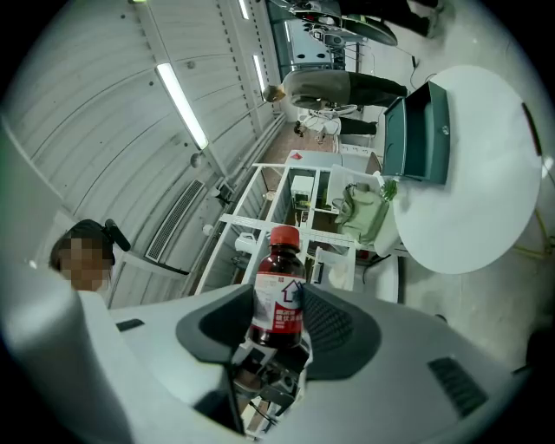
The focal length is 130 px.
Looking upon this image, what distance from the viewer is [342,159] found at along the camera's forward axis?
5.704ft

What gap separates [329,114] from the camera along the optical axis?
182.9cm

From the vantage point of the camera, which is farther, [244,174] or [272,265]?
[244,174]

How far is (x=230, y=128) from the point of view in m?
2.39

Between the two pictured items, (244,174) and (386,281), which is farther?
(244,174)

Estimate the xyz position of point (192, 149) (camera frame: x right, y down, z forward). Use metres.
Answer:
(-1.354, -1.108, 1.716)

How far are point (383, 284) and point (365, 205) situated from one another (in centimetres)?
81.9

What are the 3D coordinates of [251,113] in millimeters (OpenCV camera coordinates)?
(-666, -2768, 2828)

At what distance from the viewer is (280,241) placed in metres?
0.11

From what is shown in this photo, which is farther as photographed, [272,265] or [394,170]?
[394,170]

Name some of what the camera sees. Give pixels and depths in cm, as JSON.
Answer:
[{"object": "small bottle", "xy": [277, 294], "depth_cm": 9.4}]

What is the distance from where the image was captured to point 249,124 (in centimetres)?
296.7

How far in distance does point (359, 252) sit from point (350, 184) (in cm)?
97.1

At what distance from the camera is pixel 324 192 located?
5.705 ft

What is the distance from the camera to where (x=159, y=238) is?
128.7 centimetres

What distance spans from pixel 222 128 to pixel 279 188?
194.5cm

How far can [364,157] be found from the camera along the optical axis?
1.79 m

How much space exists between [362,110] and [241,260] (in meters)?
4.05
